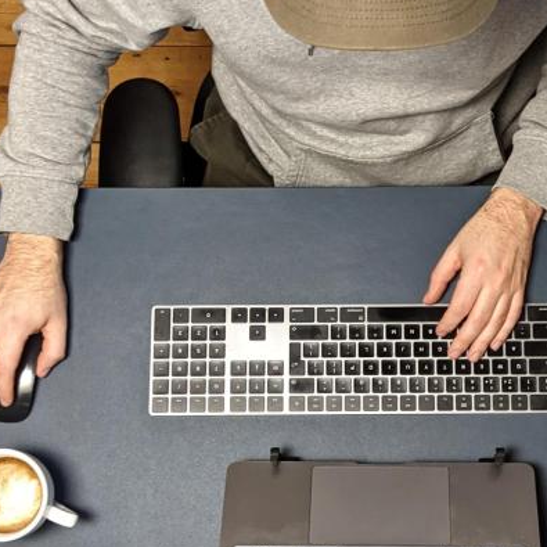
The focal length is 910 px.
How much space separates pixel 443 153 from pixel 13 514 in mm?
699

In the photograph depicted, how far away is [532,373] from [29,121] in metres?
0.67

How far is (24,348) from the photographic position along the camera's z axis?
108 centimetres

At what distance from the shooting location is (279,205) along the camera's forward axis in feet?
3.63

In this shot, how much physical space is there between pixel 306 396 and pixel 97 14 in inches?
20.4

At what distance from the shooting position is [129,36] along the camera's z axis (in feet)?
3.76

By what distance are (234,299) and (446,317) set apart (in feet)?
0.82

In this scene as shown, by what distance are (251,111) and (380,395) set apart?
449 mm

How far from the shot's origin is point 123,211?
113 cm

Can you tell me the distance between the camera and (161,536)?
102 centimetres

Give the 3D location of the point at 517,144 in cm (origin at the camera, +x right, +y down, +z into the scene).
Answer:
(31, -16, 112)

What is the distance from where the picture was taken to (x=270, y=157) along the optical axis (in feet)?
4.20

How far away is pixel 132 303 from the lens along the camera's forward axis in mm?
1096

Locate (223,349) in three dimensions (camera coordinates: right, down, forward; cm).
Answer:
(-6, 9, 106)

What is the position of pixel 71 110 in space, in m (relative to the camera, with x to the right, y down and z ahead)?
(-0.25, -0.20, 1.15)

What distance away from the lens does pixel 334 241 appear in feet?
3.57

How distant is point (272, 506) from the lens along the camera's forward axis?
100 centimetres

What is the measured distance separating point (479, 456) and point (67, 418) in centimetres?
47
